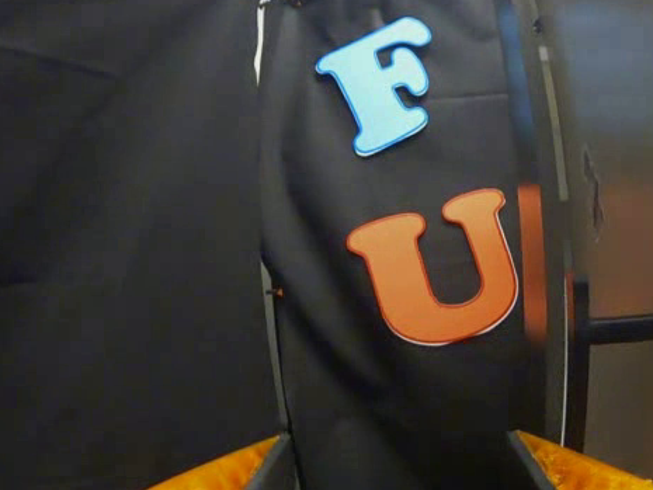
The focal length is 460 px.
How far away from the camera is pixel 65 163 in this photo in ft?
1.806

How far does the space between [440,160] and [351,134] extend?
192mm

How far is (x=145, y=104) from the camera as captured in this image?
662 millimetres

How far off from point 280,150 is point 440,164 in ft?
1.057

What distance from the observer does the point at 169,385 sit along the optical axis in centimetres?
67.4

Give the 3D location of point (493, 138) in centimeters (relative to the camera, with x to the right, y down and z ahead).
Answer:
(31.5, -23.6, 79.7)

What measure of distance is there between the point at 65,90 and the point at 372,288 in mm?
666

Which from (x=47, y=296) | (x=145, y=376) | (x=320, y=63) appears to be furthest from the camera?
(x=320, y=63)

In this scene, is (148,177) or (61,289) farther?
(148,177)

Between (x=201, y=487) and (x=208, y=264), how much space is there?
69.0 centimetres

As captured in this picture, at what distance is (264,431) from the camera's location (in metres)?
0.838

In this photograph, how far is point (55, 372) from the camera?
20.38 inches

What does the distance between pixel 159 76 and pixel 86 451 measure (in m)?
0.670

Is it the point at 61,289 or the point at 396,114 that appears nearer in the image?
the point at 61,289

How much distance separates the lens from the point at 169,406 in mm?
665

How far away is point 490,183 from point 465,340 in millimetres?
343

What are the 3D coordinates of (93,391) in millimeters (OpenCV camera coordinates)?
(-350, 233, 561)

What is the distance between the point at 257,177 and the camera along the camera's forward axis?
2.898 feet

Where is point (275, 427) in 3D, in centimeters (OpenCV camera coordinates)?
(-12.1, 43.0, 87.0)

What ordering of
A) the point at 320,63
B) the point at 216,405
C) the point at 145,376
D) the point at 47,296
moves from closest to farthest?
the point at 47,296
the point at 145,376
the point at 216,405
the point at 320,63

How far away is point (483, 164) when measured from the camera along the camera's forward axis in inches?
31.53

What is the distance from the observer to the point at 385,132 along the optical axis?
855 mm
